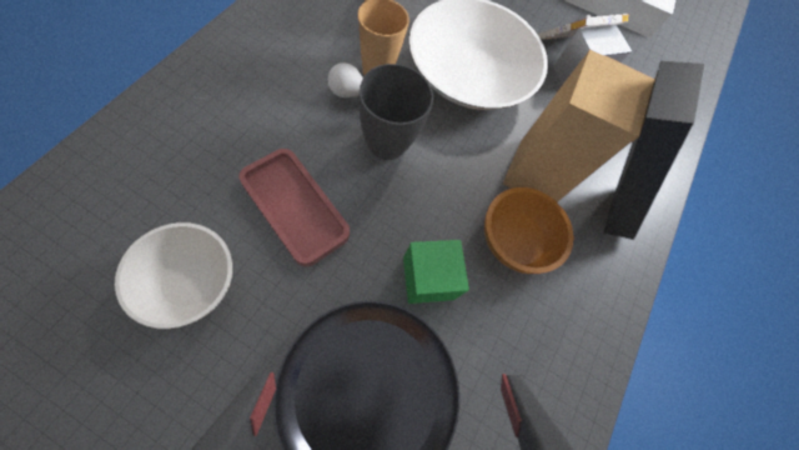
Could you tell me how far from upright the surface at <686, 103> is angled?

~65 degrees

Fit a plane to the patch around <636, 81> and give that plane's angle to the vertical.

~90 degrees

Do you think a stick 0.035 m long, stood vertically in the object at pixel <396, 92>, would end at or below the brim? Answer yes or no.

yes

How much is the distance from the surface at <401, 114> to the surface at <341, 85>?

~0.070 m

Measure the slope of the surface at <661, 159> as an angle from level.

~90 degrees

